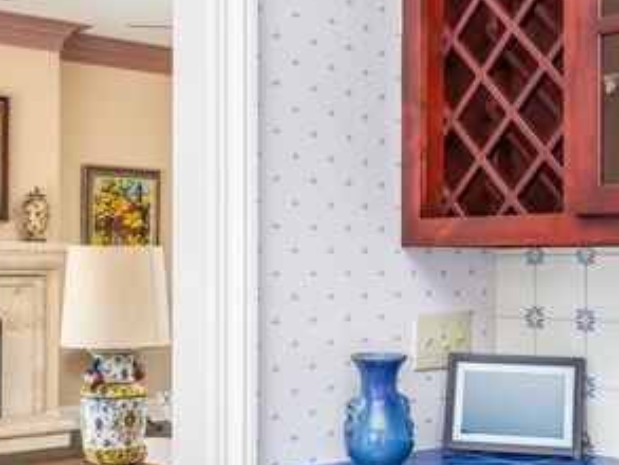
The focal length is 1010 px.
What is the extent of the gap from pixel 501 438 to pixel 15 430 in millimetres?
5390

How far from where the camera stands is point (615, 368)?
1944 millimetres

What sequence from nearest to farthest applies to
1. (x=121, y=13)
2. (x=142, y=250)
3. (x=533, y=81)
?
(x=533, y=81) → (x=142, y=250) → (x=121, y=13)

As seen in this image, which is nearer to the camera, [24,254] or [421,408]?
[421,408]

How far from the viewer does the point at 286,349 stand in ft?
6.14

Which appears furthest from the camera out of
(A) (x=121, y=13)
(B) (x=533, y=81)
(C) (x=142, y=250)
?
(A) (x=121, y=13)

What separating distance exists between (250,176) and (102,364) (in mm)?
1639

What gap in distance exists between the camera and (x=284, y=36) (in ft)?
6.22

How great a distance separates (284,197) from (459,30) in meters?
0.48

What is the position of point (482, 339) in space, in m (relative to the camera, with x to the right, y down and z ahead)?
(0.38, 0.23, 2.18)

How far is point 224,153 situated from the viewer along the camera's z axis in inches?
70.7

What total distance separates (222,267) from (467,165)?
21.2 inches

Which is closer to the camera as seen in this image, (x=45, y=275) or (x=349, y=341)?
(x=349, y=341)

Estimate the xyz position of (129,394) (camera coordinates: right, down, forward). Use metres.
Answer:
(-0.56, 0.51, 3.23)

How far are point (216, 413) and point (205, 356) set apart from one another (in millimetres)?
101

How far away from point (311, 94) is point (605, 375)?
0.80 metres

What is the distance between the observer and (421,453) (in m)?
2.02

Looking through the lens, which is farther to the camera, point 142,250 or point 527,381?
point 142,250

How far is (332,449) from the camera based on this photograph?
1932 mm

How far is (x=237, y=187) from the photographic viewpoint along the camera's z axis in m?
1.80

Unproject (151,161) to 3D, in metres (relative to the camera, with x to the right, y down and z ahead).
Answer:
(-1.23, -0.55, 8.10)

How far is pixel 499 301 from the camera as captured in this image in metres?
2.20

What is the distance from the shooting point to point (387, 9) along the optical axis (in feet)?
6.69
